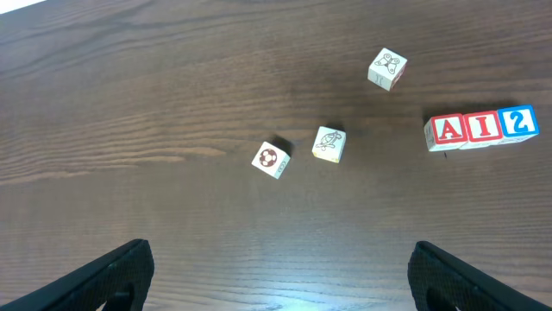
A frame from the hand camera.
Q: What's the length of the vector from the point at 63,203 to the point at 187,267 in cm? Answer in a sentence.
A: Measured in 3D, the distance from the point at 63,203 to the point at 187,267 is 22.9 centimetres.
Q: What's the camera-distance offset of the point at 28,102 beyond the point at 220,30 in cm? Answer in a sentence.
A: Seen from the camera, the point at 28,102 lies further off than the point at 220,30 by about 6.7 centimetres.
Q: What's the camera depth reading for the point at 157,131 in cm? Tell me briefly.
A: The scene depth at the point at 157,131 is 40.0 centimetres.
